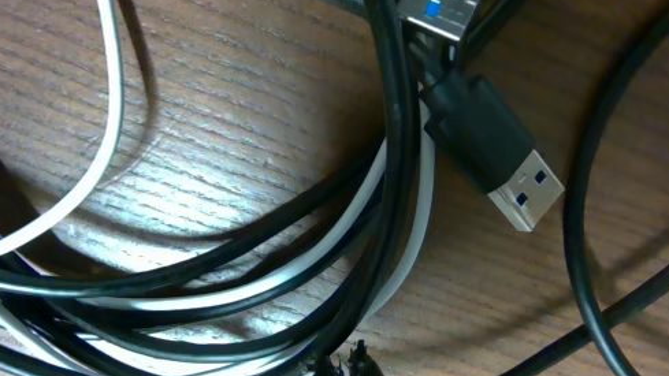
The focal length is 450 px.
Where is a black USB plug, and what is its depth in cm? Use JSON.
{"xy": [478, 131], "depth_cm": 9.1}
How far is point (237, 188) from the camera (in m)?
0.108
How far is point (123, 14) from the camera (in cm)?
9.6
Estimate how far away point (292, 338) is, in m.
0.109
